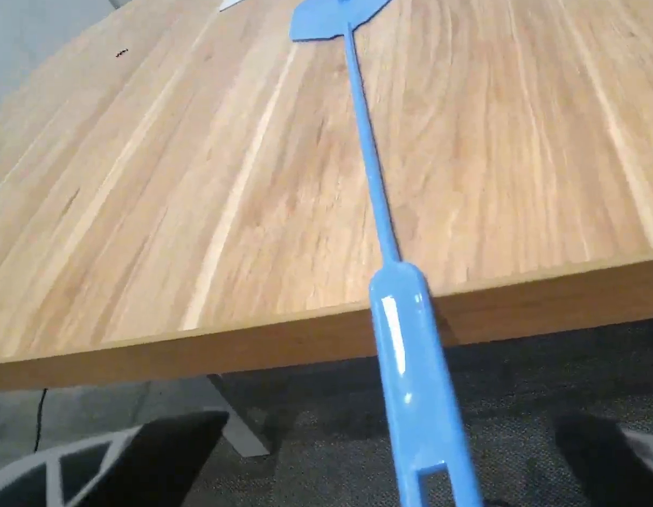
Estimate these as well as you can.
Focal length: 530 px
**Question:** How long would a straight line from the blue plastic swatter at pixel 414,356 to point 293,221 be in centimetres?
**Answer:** 11.8 cm.

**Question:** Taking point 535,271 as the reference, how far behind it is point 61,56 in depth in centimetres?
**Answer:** 99.3 cm.

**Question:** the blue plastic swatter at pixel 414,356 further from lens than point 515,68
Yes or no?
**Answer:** No.

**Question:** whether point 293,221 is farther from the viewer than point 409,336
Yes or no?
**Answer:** Yes.

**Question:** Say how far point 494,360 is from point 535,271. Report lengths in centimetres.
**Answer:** 87.7 cm.

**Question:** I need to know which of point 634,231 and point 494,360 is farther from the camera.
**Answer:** Point 494,360.

